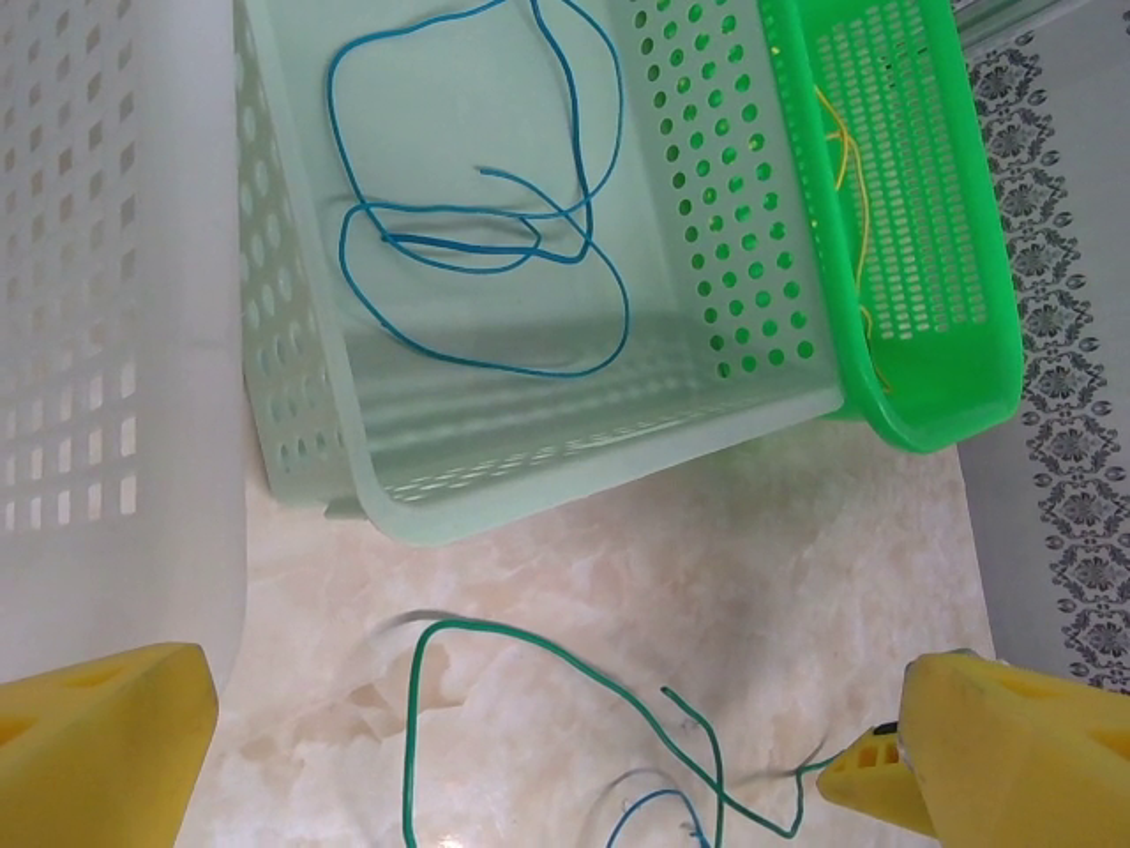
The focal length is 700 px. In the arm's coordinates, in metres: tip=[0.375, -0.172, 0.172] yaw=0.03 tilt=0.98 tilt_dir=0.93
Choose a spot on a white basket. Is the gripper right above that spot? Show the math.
White basket: at (119, 257)
Going straight down, the gripper lands at: (202, 641)
Error right in the image ≈ -0.050 m
Error up in the image ≈ 0.071 m
Image right, in the arm's axes = (cos(yaw), sin(yaw)) = (cos(0.03), sin(0.03)) = (1.000, 0.030)
Image up, in the arm's axes = (-sin(yaw), cos(yaw)) = (-0.030, 1.000)
Move = error right · image right + error up · image up = -0.050 · (1.000, 0.030) + 0.071 · (-0.030, 1.000) = (-0.052, 0.069) m
New position = tip + move = (0.375, -0.172) + (-0.052, 0.069) = (0.323, -0.103) m
Length of the move = √((-0.052)² + 0.069²) = 0.086 m
Lined up (within 0.02 m)? 0.086 ≥ 0.02, so no
